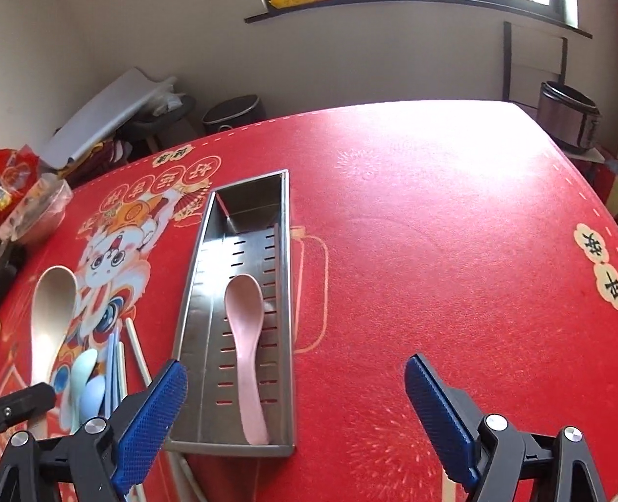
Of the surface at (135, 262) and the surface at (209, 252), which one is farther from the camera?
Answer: My answer is the surface at (135, 262).
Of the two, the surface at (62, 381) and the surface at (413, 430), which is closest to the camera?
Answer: That would be the surface at (413, 430).
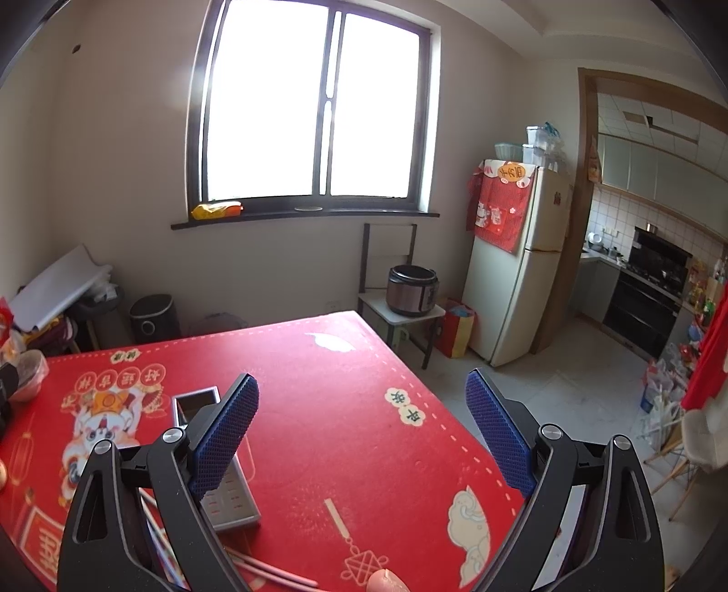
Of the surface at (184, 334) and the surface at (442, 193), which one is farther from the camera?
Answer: My answer is the surface at (442, 193).
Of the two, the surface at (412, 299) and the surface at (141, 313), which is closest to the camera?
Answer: That would be the surface at (141, 313).
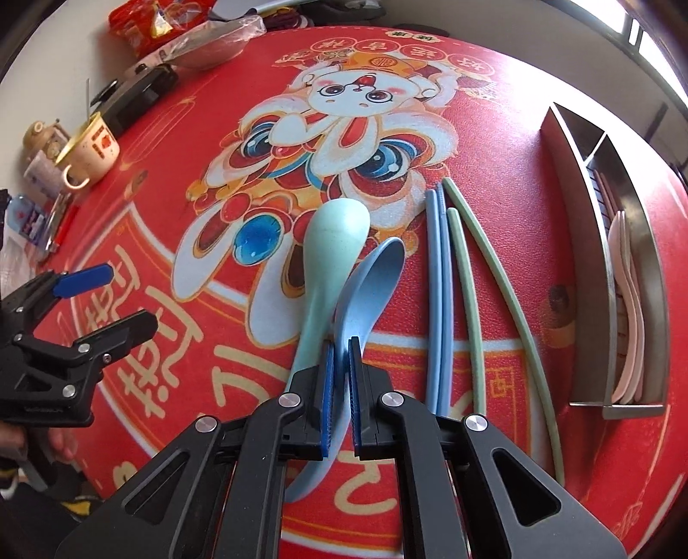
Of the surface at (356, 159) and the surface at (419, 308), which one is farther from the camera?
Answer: My answer is the surface at (356, 159).
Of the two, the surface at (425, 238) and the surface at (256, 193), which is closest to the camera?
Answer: That would be the surface at (425, 238).
